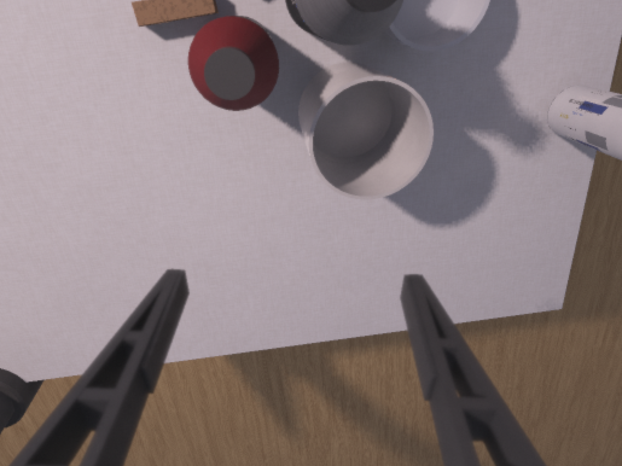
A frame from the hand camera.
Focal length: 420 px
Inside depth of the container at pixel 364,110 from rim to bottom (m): 0.101
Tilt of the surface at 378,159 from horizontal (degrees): 90
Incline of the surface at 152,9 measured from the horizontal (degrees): 0
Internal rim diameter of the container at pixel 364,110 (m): 0.093
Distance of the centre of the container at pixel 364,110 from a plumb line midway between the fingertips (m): 0.078
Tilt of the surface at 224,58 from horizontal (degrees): 0
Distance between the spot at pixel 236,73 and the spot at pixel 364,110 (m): 0.196
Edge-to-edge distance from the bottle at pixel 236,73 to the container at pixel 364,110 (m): 0.036
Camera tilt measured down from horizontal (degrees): 61
